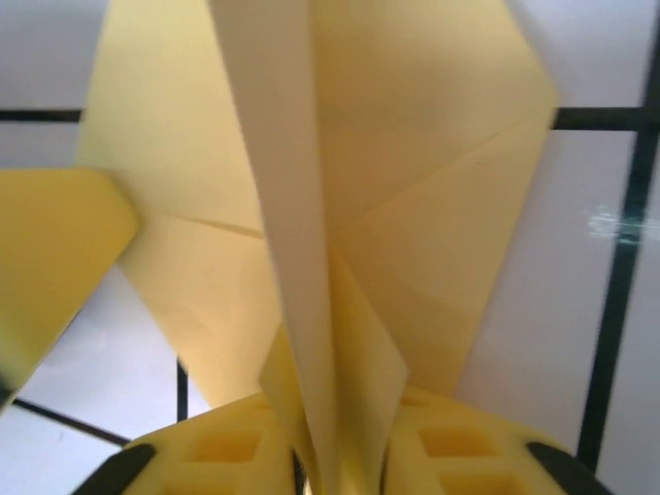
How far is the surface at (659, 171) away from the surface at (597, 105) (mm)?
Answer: roughly 16 millimeters
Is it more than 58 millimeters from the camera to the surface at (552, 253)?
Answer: yes
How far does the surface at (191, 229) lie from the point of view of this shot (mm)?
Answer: roughly 103 millimeters
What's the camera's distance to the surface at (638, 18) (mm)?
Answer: roughly 68 millimeters
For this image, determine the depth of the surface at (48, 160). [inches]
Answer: roughly 4.9 inches
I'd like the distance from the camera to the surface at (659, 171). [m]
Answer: roughly 0.070 meters
